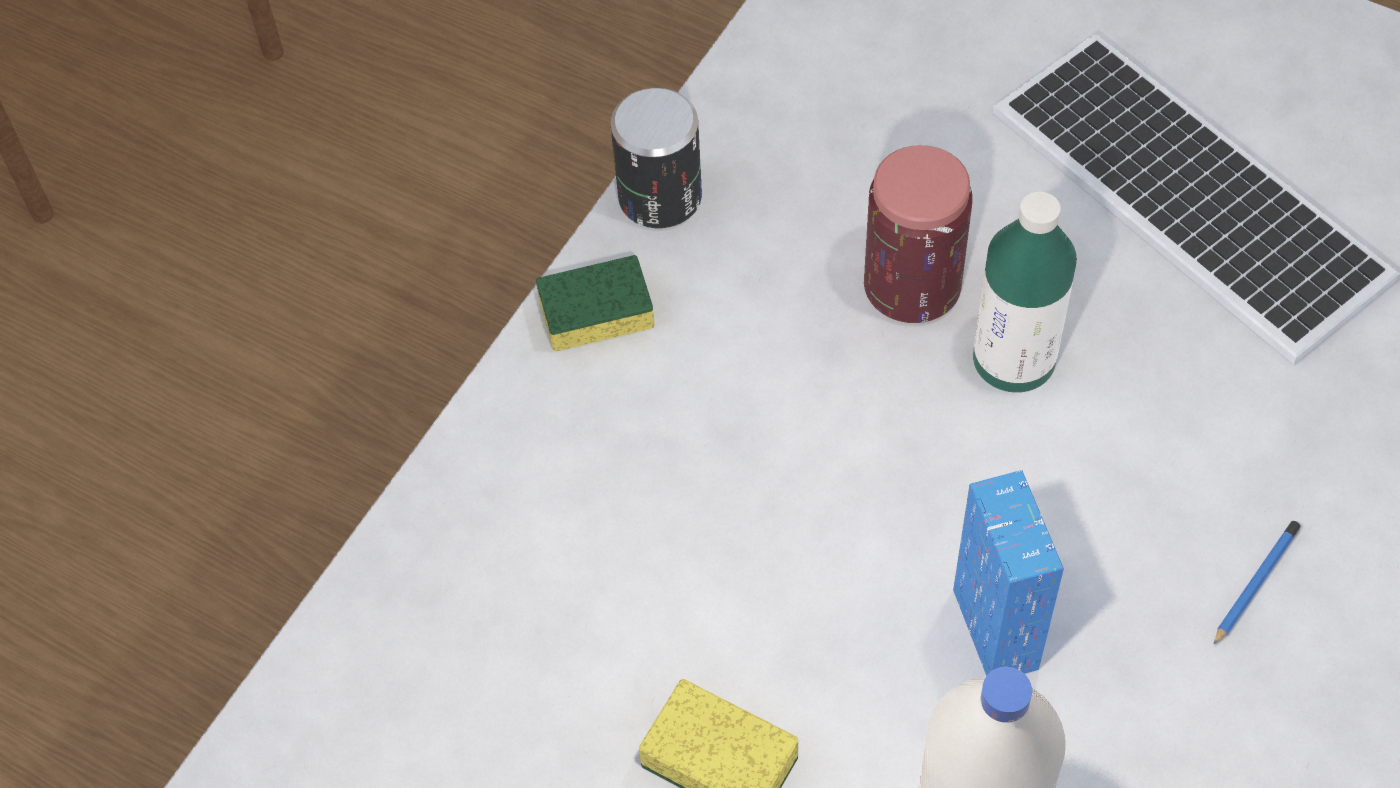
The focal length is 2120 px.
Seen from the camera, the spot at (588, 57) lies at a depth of 286 cm.
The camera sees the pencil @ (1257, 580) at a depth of 165 cm.
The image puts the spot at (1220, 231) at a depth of 182 cm.
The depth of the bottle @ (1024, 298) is 164 cm.
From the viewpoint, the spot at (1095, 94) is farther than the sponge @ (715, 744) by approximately 34 cm.
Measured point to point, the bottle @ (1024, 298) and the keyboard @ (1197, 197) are 28 cm apart.
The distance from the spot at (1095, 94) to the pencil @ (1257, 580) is 49 cm.
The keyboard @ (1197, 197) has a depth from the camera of 184 cm.
